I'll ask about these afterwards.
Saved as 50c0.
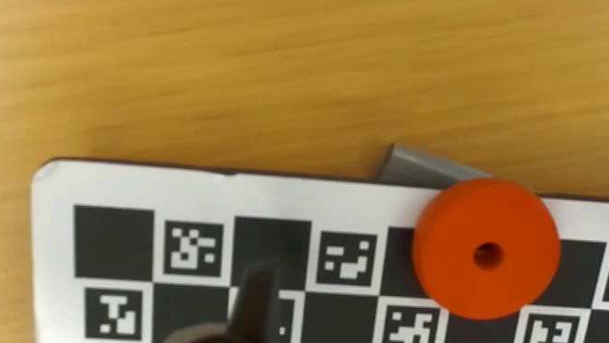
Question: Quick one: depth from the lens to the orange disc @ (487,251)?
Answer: 17.6 centimeters

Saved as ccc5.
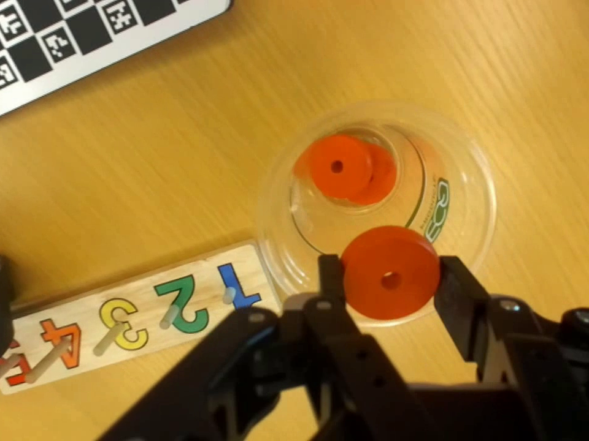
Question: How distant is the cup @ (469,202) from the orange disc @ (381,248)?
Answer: 15.5 centimeters

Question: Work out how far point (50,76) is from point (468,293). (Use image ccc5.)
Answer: 25.3 centimeters

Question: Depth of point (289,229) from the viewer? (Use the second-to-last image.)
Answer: 17.7 centimeters

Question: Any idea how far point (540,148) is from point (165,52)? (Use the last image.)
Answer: 23.4 centimeters

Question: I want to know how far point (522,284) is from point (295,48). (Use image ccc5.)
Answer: 21.6 centimeters

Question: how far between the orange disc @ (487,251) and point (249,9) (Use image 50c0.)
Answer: 9.0 centimeters

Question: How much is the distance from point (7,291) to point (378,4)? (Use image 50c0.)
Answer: 13.4 centimeters

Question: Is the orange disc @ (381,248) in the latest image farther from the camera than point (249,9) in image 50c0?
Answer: no

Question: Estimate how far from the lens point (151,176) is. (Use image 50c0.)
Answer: 17.2 centimeters

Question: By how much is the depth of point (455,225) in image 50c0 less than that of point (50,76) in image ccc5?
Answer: 9.4 centimeters

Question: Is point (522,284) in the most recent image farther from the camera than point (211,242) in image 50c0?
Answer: yes

